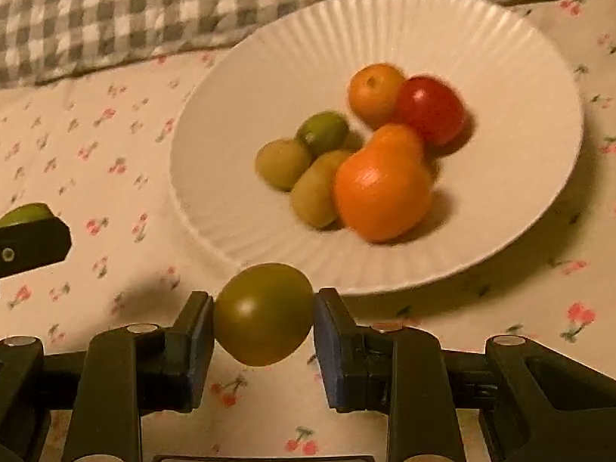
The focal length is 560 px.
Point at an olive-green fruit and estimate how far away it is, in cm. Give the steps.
Location: (325, 131)
Edge pixels: (302, 143), (347, 121)
Span in the image = √((347 − 302)² + (143 − 121)²) = 50 px
Real span ≈ 2.7 cm
Depth = focal length × real span ÷ span in the image = 560 × 2.7 ÷ 50 = 30.2 cm
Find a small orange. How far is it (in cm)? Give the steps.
Location: (376, 87)
Edge pixels: (363, 121), (383, 63)
Span in the image = √((383 − 363)² + (121 − 63)²) = 61 px
Real span ≈ 3.4 cm
Depth = focal length × real span ÷ span in the image = 560 × 3.4 ÷ 61 = 31.2 cm
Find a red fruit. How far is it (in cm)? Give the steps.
Location: (430, 107)
Edge pixels: (402, 86), (461, 133)
Span in the image = √((461 − 402)² + (133 − 86)²) = 75 px
Real span ≈ 3.8 cm
Depth = focal length × real span ÷ span in the image = 560 × 3.8 ÷ 75 = 28.4 cm
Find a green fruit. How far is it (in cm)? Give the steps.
Location: (266, 305)
Edge pixels: (263, 265), (263, 364)
Span in the image = 364 − 265 = 99 px
Real span ≈ 2.5 cm
Depth = focal length × real span ÷ span in the image = 560 × 2.5 ÷ 99 = 14.1 cm
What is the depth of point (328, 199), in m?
0.25
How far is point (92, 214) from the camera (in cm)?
34.3
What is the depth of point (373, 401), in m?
0.10
